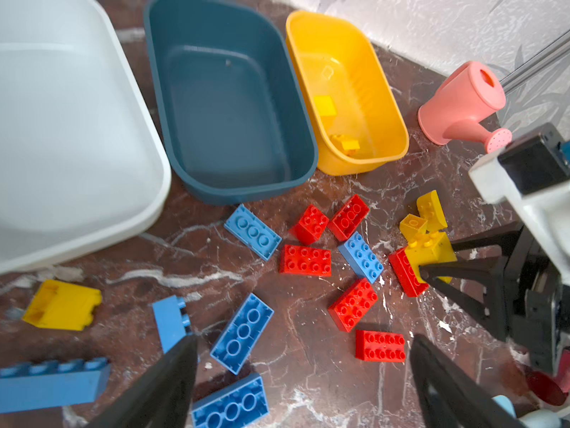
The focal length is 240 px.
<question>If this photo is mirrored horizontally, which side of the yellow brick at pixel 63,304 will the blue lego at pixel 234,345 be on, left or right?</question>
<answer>left</answer>
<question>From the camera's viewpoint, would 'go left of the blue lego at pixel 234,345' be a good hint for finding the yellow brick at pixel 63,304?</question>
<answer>yes</answer>
